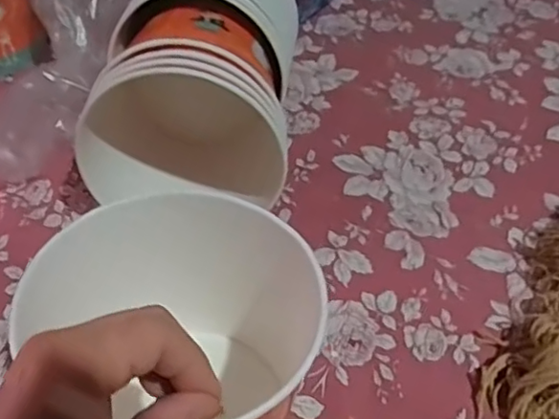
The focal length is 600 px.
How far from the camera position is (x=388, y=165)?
0.601 m

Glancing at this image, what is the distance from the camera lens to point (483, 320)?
18.44 inches

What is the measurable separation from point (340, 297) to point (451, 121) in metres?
0.265

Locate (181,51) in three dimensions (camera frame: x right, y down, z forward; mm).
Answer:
(-76, -118, 450)

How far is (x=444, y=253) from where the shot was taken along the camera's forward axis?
0.517 metres

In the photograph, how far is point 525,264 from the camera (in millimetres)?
511

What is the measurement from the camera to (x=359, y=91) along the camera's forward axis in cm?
69.2

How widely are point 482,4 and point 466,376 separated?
0.580 metres

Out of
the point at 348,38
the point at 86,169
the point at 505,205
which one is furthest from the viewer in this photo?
the point at 348,38

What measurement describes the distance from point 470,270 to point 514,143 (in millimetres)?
187

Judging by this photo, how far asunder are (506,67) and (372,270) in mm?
361

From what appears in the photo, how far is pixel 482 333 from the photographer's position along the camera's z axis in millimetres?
458

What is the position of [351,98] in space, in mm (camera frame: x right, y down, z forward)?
(75, -121, 686)

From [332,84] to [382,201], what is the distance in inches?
7.73

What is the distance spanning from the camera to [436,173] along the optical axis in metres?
0.596

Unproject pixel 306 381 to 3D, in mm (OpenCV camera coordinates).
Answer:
(18, 124, 425)

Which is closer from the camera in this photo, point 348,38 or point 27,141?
point 27,141

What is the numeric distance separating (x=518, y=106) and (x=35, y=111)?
50.4 cm

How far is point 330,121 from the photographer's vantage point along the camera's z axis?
65.6 centimetres

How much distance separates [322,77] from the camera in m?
0.708

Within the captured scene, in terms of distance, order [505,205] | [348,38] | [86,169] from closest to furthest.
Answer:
[86,169], [505,205], [348,38]
